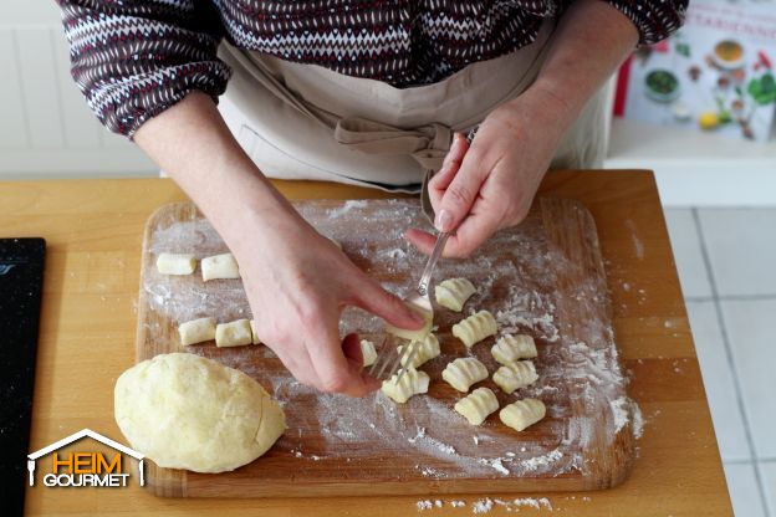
Q1. Is the beige apron at (379, 118) at less than 500 millimetres from the camera?
A1. Nope

Q2. Is the metal fork at (419, 297) at less than 2000 millimetres from the camera?
A2. Yep

Q3. Is the spot at pixel (404, 395) at less than 600 millimetres from the camera?
A3. Nope

Q4. Is the spot at pixel (280, 44) at less than 500 millimetres from the camera?
A4. Nope

Q5. Is the wooden cutting board at (424, 426) at less than 500 millimetres from the camera?
A5. Nope

